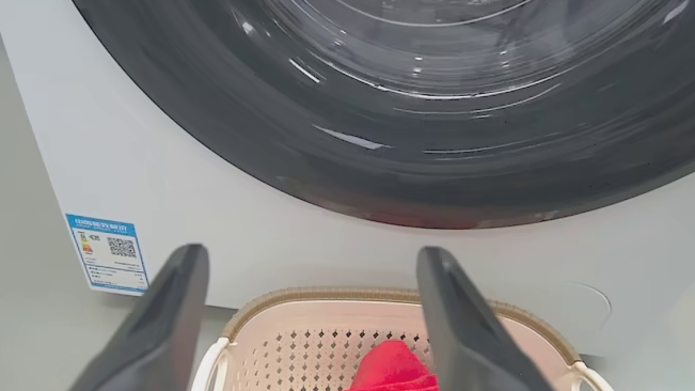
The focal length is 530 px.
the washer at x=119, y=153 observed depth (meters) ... 0.438
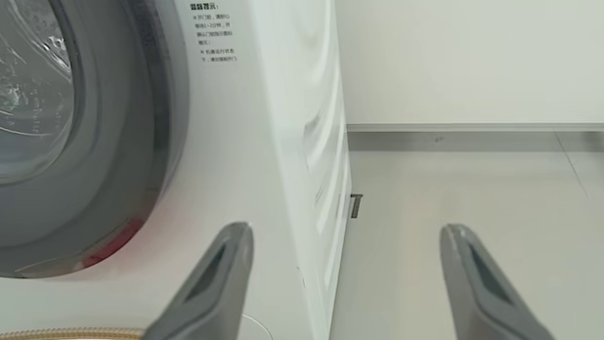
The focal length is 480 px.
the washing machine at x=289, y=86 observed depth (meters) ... 0.457
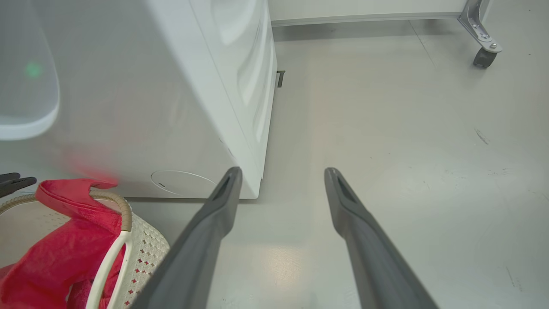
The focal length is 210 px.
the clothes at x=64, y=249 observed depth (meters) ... 0.271
